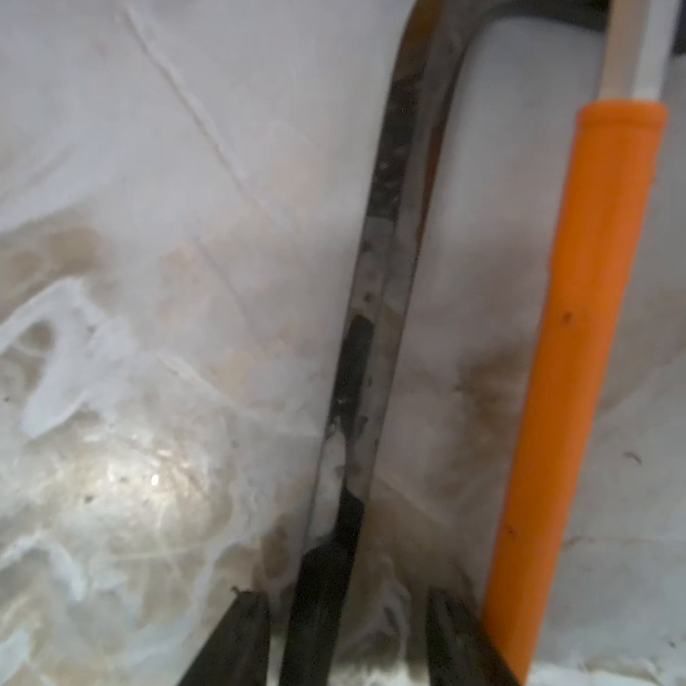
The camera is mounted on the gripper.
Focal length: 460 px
(1) How far forward along the gripper's axis does the black hex key located at column 385, row 230 sit relative to the gripper's fingertips? No need to be exact.
Solution: 2 cm.
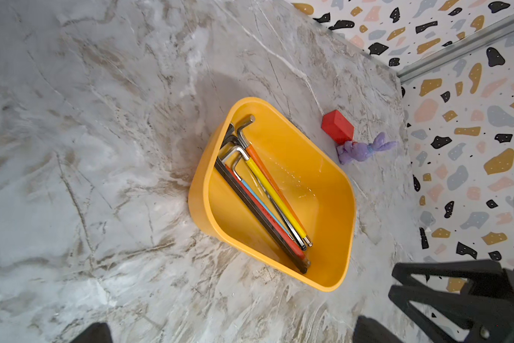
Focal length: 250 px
(2) How far forward along the gripper's axis does the red block located at column 337, row 125 sit relative to the gripper's fingertips? No need to be exact.
Solution: 38 cm.
